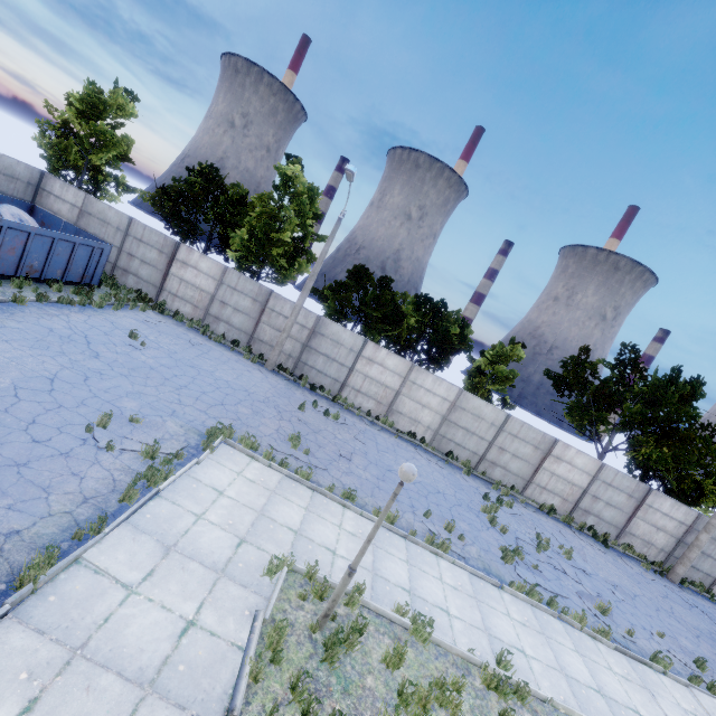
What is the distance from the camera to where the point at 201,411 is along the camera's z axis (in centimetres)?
1155

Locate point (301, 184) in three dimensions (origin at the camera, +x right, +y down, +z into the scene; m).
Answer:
(-3.54, -10.90, 22.42)

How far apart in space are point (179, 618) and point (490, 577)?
8.54 m

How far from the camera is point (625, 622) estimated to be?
1211 cm

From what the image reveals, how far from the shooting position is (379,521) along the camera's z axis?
6.03m

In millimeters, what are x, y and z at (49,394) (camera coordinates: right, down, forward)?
(-7520, 887, 8734)

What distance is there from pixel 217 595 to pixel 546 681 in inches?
292

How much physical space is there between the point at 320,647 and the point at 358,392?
46.8 ft

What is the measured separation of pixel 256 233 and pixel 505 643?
20.3m

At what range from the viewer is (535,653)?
27.9 ft

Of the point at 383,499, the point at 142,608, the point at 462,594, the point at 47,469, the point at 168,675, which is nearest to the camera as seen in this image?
the point at 168,675

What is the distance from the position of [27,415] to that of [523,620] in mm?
12976

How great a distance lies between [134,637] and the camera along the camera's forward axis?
4926 millimetres

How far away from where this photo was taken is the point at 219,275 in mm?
19766

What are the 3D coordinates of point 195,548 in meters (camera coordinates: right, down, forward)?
(-3.04, 3.56, 6.69)

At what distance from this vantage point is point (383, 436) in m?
17.8

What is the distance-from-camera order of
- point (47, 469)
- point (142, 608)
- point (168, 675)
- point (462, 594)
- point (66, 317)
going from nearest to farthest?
point (168, 675)
point (142, 608)
point (47, 469)
point (462, 594)
point (66, 317)

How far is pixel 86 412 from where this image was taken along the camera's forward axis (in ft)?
28.8

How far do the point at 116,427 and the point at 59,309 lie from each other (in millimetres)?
7956

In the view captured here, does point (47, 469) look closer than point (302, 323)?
Yes

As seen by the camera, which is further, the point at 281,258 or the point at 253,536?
the point at 281,258

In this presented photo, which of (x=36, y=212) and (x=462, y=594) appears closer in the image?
(x=462, y=594)

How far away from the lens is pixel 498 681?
6.90 m
